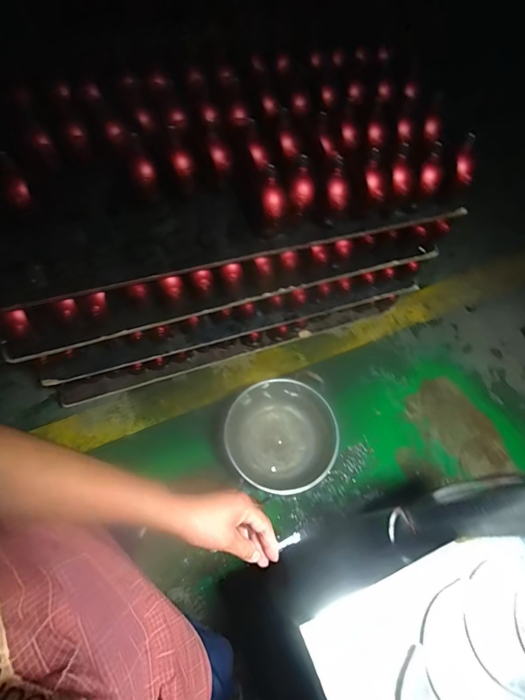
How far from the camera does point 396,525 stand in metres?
0.740

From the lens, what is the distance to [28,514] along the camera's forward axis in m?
0.354

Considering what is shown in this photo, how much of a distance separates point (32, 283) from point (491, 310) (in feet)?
5.209

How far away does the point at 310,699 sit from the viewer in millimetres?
1018

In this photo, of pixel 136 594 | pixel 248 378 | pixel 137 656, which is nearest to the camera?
pixel 137 656

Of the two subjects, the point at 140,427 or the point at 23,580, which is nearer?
the point at 23,580

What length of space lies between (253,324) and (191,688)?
0.887 metres

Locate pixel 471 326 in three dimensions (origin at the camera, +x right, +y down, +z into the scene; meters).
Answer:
(0.827, -0.094, 1.563)

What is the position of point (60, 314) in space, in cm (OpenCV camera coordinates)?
(-45.1, -7.9, 88.4)

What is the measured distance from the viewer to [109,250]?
34.38 inches

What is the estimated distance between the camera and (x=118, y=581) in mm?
453

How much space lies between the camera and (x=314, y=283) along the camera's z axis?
3.617ft

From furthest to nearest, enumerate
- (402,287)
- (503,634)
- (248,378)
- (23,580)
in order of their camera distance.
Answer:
(248,378) > (402,287) > (503,634) > (23,580)

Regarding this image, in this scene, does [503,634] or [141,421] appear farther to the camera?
[141,421]

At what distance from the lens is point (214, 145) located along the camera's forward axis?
0.883 metres

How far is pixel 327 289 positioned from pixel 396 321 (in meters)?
0.535

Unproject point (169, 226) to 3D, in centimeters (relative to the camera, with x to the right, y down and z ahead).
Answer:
(-21.3, -28.2, 90.5)

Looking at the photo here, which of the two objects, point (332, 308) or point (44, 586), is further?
point (332, 308)

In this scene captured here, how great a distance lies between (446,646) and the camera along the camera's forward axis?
1.828 ft

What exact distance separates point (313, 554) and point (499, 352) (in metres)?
1.029

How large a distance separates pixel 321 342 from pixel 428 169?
0.734m

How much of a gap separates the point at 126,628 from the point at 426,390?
1.316m

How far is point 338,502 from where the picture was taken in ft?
4.159
